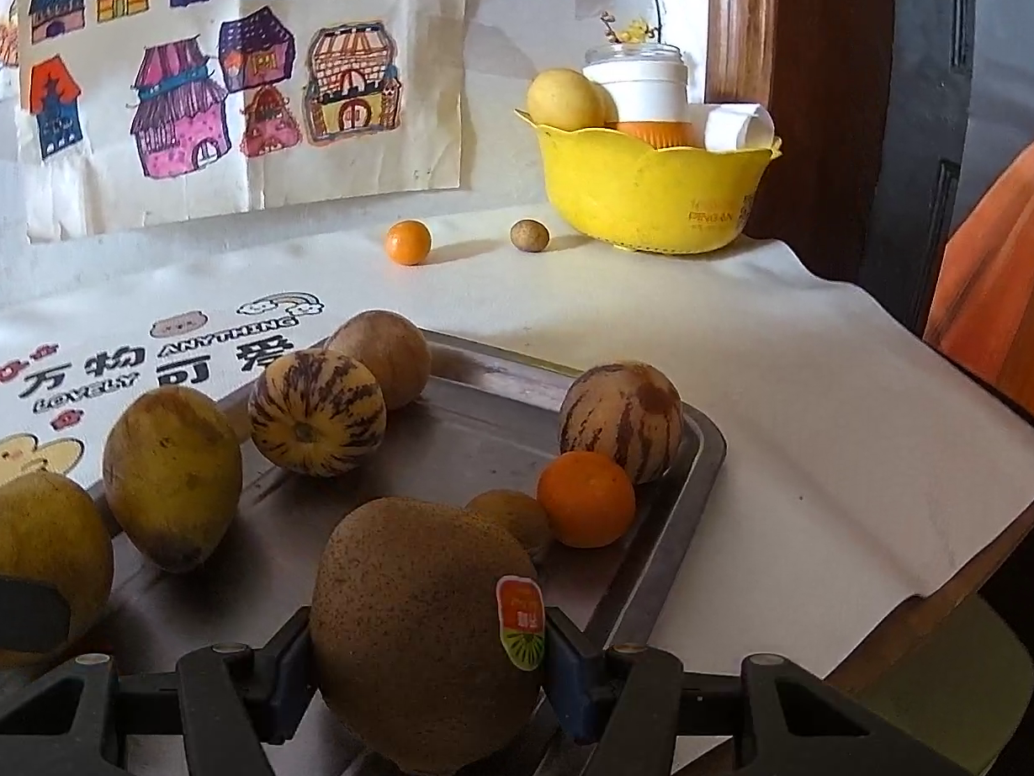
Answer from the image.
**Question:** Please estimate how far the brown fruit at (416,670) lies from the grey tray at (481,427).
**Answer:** 177 millimetres

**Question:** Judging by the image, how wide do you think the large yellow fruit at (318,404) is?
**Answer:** 52 millimetres

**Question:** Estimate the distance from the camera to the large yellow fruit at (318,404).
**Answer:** 224 millimetres

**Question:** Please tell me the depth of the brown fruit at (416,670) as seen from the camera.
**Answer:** 111 millimetres

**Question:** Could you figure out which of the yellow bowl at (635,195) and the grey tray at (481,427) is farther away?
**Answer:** the yellow bowl

